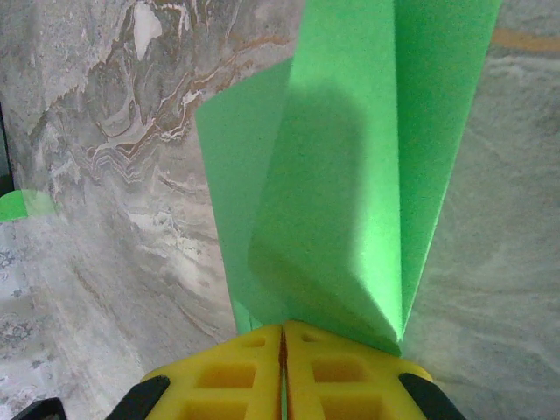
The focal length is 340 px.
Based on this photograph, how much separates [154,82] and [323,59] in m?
0.080

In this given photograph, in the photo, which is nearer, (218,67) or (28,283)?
(218,67)

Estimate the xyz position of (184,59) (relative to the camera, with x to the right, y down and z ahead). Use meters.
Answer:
(-0.031, -0.048, 0.108)

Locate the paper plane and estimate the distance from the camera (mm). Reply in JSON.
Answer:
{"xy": [350, 175], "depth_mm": 68}

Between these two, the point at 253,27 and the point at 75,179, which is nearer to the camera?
the point at 253,27

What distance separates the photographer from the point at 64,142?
8.81 inches

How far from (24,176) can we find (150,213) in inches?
11.72

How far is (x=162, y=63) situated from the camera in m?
0.118

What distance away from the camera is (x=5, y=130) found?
386 millimetres

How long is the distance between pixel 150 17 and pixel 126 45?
0.079 ft

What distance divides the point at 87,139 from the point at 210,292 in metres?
0.126

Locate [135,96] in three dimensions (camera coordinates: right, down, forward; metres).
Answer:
(-0.059, -0.046, 0.137)

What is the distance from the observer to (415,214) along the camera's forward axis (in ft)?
0.204

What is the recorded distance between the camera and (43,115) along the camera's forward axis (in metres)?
0.252

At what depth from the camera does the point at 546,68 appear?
0.153 feet

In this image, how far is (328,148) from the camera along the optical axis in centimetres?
7.0

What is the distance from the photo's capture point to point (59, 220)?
28.1cm

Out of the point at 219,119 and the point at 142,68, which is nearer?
the point at 219,119
